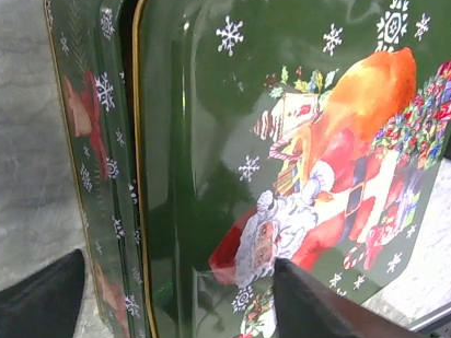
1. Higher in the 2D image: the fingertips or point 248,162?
point 248,162
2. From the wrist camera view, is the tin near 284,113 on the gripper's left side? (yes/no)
no
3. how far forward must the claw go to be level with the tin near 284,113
1.0 in
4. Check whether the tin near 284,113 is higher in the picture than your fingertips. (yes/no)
yes
